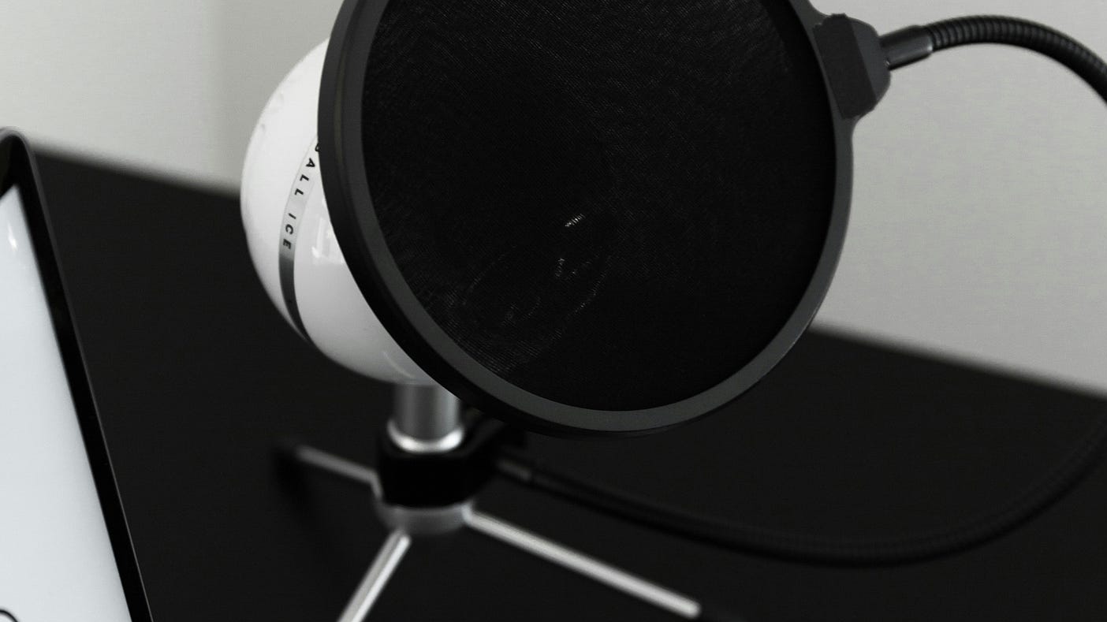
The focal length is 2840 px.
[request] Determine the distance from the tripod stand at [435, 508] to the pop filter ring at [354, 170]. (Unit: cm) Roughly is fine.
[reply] Just about 21 cm.
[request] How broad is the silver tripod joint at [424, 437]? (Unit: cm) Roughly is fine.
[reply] It's about 2 cm across.
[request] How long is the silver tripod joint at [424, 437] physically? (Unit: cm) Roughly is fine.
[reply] 4 cm.
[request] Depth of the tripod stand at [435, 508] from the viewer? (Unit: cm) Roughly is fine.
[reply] Close to 83 cm.
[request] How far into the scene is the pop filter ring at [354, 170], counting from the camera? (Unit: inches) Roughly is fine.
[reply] Approximately 25 in.
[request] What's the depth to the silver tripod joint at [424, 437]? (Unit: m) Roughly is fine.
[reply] Maybe 0.82 m.
